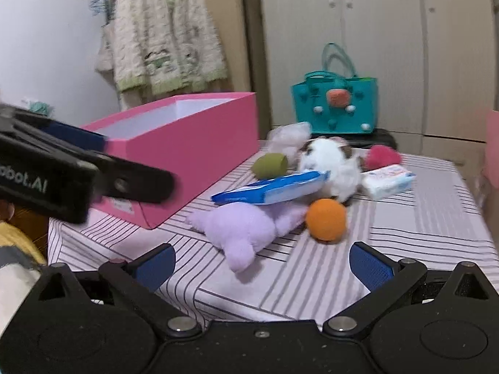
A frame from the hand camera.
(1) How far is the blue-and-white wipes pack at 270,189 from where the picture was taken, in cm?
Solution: 24.2 centimeters
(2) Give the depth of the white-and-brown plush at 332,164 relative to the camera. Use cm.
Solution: 28.8 centimeters
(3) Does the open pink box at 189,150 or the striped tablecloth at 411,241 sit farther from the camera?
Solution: The open pink box
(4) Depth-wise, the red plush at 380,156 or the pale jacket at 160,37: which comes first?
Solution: The red plush
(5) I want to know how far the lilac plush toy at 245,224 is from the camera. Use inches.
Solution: 9.3 inches
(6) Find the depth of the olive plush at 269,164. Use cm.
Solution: 37.6 centimeters
